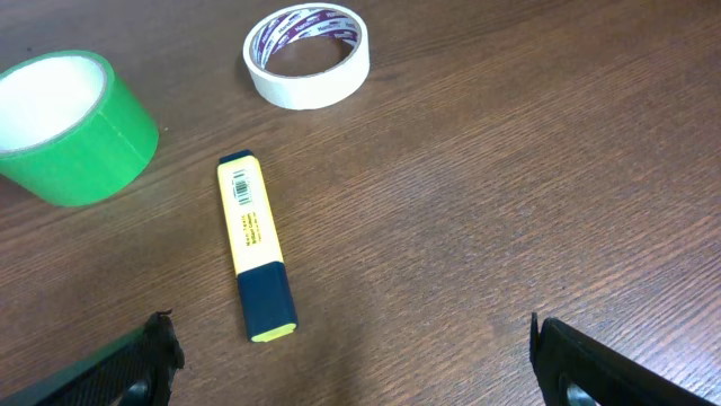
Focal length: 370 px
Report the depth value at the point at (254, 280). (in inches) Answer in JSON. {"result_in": 7.2}
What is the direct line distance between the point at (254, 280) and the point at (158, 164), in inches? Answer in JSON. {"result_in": 4.8}
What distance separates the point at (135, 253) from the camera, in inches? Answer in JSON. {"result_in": 8.4}
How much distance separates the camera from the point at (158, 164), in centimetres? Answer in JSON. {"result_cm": 24.6}
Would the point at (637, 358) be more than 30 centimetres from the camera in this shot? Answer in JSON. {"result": false}
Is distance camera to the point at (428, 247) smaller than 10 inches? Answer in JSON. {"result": true}
